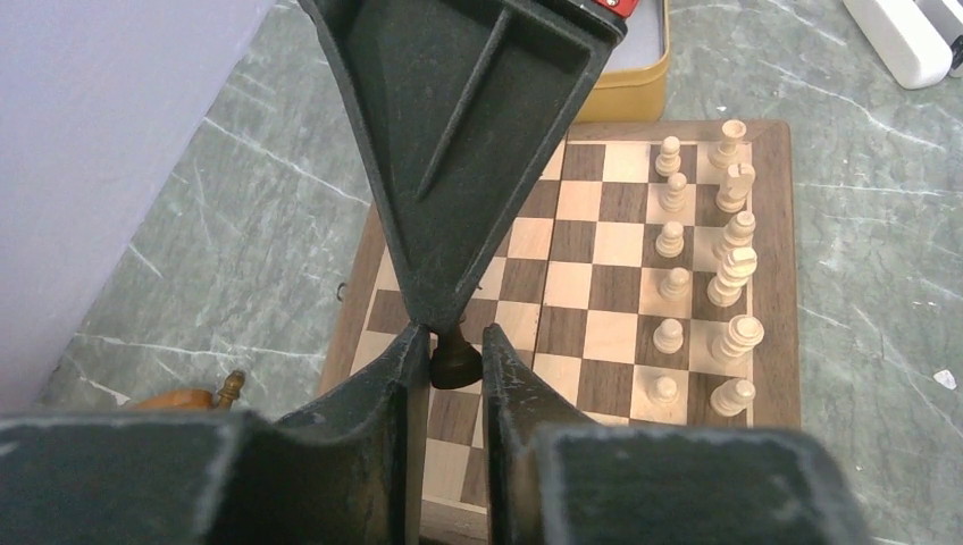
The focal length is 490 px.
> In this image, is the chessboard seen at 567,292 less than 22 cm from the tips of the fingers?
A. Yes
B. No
A
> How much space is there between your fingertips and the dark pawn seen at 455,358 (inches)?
0.5 in
